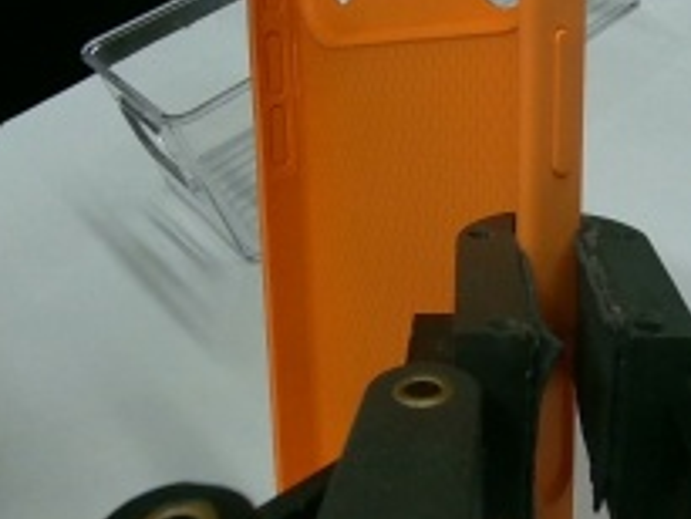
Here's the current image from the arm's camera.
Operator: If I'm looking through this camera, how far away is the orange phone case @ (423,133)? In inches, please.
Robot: 4.8 in
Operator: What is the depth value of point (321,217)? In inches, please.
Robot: 5.7 in
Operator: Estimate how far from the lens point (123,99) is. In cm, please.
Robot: 30.7 cm
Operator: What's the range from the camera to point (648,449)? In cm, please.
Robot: 7.2 cm
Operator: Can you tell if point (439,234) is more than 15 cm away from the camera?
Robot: No
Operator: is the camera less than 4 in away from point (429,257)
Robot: No
